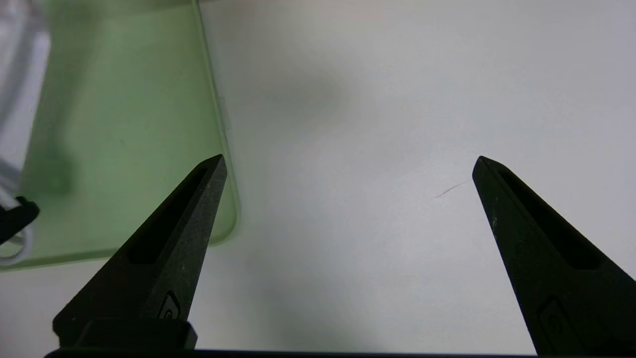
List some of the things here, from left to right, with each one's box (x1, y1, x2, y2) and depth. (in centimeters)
- white plastic object: [0, 0, 50, 266]; 31.2 cm
- green plastic tray: [18, 0, 238, 267]; 31.4 cm
- black plastic part: [53, 155, 227, 347]; 6.9 cm
- black plastic part: [473, 157, 636, 356]; 6.6 cm

